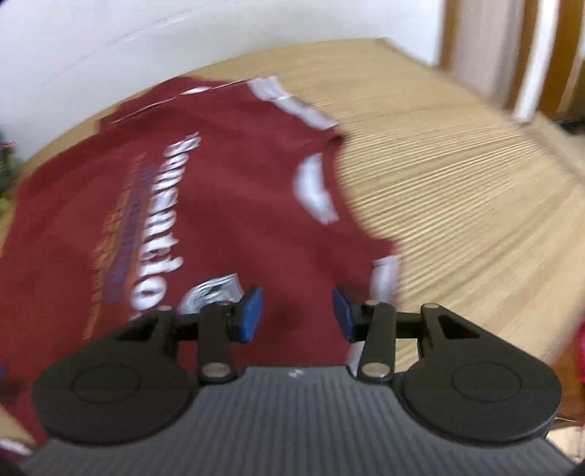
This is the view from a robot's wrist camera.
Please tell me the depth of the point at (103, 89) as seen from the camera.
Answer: Around 17.7 inches
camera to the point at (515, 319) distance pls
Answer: Around 7.6 inches
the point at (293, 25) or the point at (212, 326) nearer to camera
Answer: The point at (212, 326)
